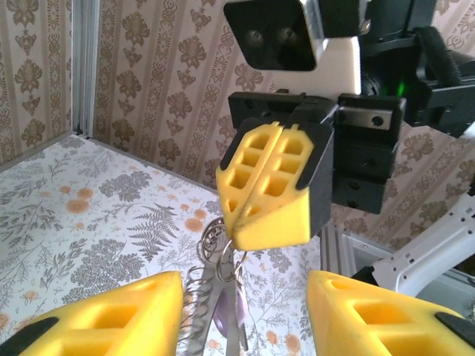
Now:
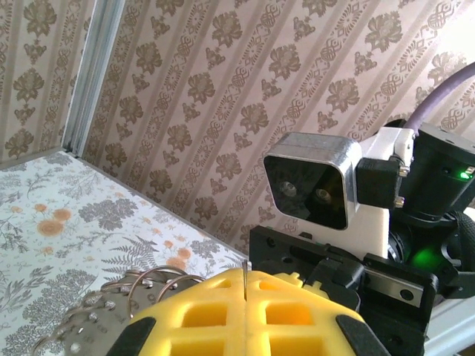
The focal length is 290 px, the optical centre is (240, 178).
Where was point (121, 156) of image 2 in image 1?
[128, 131]
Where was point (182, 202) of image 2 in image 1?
[192, 167]
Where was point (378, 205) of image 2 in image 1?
moved
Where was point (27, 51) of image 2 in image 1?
[19, 43]
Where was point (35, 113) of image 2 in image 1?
[41, 102]
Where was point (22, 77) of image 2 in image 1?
[21, 70]
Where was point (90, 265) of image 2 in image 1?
[118, 234]
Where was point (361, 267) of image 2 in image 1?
moved
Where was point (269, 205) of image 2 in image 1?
hidden
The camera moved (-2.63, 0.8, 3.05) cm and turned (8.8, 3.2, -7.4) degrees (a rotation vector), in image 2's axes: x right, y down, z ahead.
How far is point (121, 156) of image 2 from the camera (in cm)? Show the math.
Match in image 1: (128, 131)
Lens distortion: small
Without the rotation = (128, 131) rotated by (-8.8, -3.2, 7.4) degrees = (115, 160)
Disparity in x = 115 - 121 = -6 px, too small to triangulate
Depth ≈ 77.6 cm
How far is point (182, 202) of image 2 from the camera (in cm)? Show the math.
Match in image 1: (192, 167)
Lens distortion: small
Without the rotation = (192, 167) rotated by (-8.8, -3.2, 7.4) degrees = (174, 204)
Disparity in x = 174 - 182 = -8 px, too small to triangulate
Depth ≈ 78.1 cm
